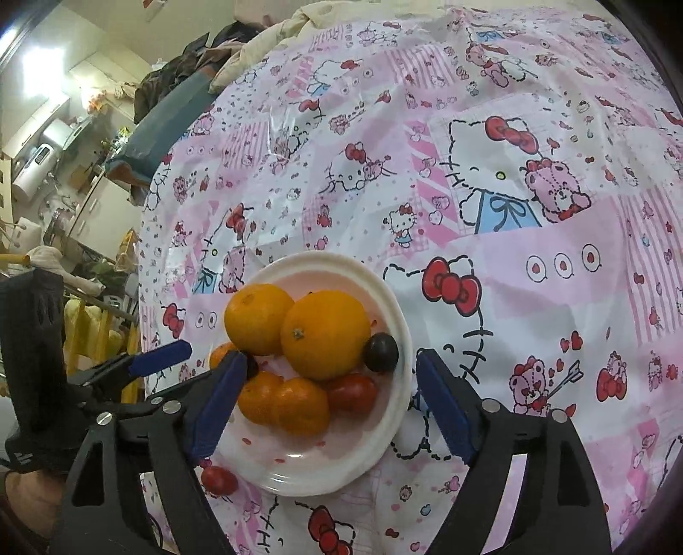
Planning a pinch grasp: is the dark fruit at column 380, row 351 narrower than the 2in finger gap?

yep

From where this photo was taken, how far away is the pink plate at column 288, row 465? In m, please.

0.164m from the camera.

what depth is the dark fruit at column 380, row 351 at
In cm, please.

15.2cm.

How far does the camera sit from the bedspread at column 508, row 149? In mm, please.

162mm, roughly.

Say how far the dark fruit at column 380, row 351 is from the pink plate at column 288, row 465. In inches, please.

4.6in

